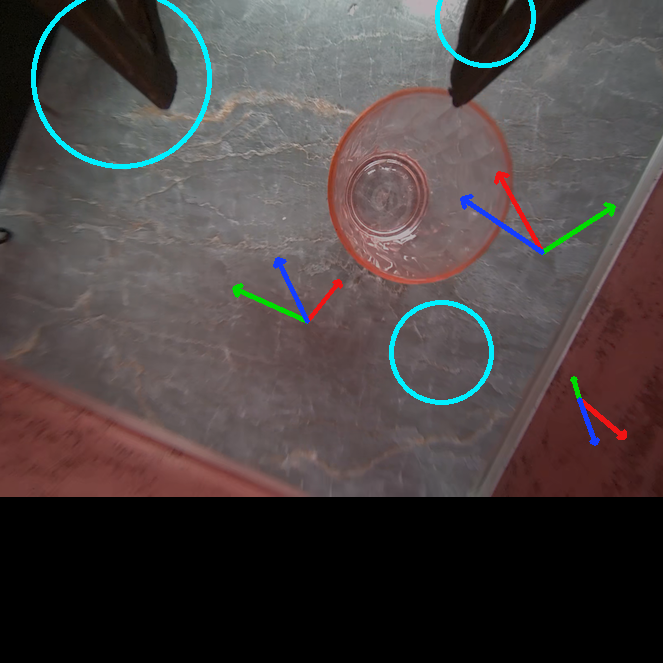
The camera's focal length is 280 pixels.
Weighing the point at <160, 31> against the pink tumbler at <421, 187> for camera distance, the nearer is the point at <160, 31>.
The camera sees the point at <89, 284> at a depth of 0.233 m.
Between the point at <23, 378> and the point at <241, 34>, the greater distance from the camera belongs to the point at <23, 378>.
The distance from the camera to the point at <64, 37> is 0.207 m.
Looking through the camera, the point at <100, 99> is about 0.213 m away.
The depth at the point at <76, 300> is 0.235 m.
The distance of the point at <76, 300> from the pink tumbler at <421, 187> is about 0.311 m.
